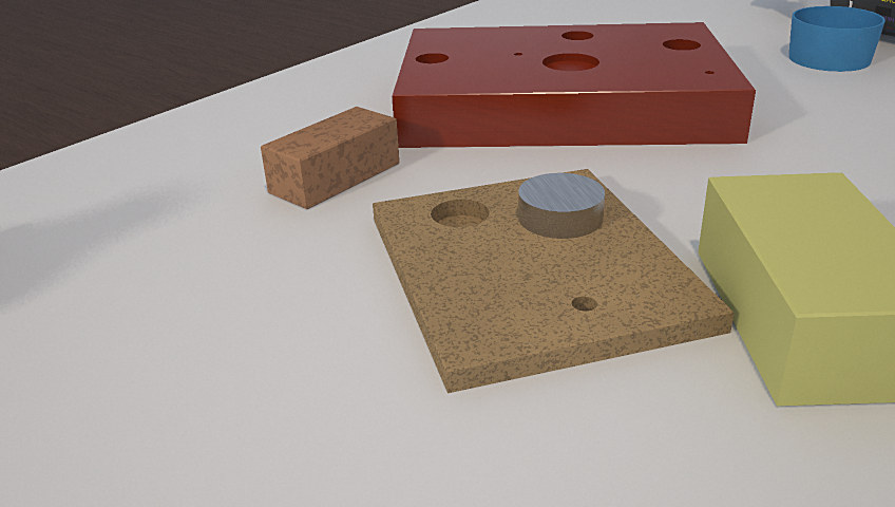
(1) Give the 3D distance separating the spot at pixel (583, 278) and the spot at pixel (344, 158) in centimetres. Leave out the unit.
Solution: 14.2
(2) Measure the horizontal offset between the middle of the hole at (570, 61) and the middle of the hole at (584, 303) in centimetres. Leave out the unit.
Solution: 21.0
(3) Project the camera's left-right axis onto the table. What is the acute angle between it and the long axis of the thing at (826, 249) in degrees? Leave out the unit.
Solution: 90
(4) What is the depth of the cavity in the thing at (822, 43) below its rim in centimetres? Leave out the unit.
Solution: 2.5
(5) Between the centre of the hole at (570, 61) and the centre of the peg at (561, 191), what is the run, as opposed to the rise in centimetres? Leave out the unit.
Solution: 14.6
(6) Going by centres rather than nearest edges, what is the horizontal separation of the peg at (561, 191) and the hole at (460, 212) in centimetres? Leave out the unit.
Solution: 4.3
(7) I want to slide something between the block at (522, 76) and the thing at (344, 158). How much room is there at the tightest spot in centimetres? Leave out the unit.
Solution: 1.4
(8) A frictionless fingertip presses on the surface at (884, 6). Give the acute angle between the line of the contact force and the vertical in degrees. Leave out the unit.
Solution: 80
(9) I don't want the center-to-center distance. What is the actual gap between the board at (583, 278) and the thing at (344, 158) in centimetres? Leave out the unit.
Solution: 3.2
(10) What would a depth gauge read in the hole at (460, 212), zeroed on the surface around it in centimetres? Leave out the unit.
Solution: 0.8
